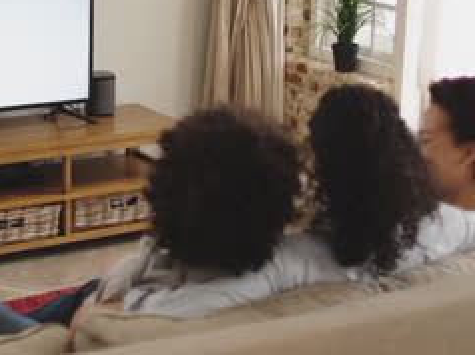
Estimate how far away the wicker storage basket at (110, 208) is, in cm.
469.9
